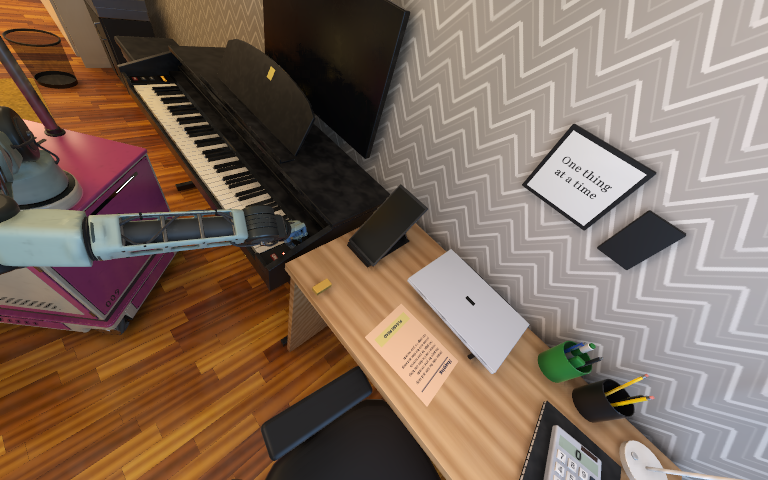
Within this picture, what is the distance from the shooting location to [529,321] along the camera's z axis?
2.793 ft

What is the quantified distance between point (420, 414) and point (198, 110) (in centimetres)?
141.7

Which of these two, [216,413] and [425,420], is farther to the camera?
[216,413]

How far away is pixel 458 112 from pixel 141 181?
3.925ft

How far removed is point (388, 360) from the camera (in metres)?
0.66

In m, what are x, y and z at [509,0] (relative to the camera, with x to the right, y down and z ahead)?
(0.267, -0.510, 0.573)

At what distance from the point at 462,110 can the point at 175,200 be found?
175.8 centimetres

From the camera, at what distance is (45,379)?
3.293 ft

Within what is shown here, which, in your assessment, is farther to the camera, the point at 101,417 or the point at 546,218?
the point at 101,417

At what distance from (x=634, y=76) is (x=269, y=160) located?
1044 mm

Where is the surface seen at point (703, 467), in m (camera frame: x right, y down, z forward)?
(0.794, 0.565, 0.668)

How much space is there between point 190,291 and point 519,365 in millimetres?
1472

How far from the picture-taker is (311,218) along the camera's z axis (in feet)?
3.03

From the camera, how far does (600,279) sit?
0.66m

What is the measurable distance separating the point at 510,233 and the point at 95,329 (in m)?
1.62

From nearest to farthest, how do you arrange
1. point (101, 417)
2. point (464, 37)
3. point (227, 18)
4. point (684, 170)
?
point (684, 170)
point (464, 37)
point (101, 417)
point (227, 18)

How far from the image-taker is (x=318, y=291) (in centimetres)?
70.4

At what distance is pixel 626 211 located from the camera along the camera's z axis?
1.889 ft

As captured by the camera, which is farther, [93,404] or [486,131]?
[93,404]

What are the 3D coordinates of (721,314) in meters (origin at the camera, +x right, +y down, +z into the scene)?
(0.672, 0.148, 0.536)

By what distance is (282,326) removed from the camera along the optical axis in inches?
53.60

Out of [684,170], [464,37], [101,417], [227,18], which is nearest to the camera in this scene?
[684,170]

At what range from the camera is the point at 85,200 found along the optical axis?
0.84m
